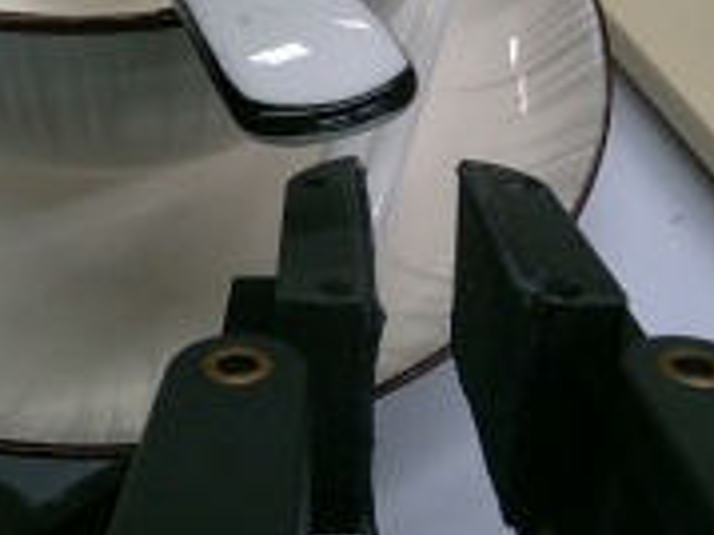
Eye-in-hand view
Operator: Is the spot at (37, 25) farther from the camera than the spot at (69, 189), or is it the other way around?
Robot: The spot at (69, 189)
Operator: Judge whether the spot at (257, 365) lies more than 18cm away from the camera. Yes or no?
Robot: No
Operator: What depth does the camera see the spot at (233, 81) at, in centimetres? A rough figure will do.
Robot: Approximately 8cm
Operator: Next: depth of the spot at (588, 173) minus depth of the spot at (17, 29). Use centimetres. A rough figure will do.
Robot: Approximately 6cm
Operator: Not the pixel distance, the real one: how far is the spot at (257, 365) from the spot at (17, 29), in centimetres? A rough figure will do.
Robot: Approximately 5cm
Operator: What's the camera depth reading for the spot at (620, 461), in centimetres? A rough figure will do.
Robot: Approximately 8cm
